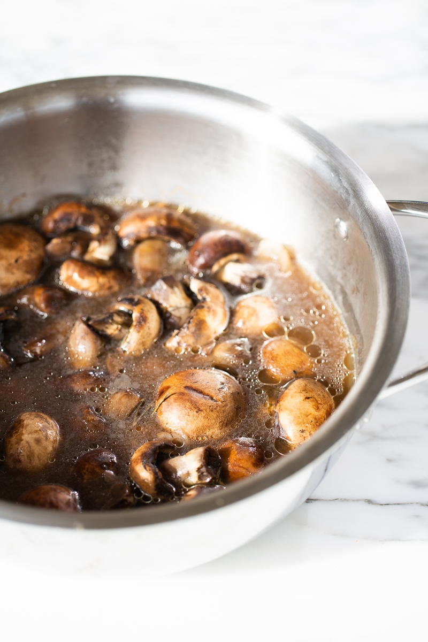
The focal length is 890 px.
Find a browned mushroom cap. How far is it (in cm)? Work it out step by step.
Location: (199, 403)
Endpoints: (154, 406), (243, 400)
Size in the image = sqrt((243 - 154)^2 + (406 - 400)^2) = 89 px
True size ≈ 4.5 cm
Depth = focal length * true size / size in the image = 890 * 4.5 / 89 = 45.0 cm
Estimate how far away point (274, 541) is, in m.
0.442
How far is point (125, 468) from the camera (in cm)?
44.4
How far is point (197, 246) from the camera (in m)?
0.555
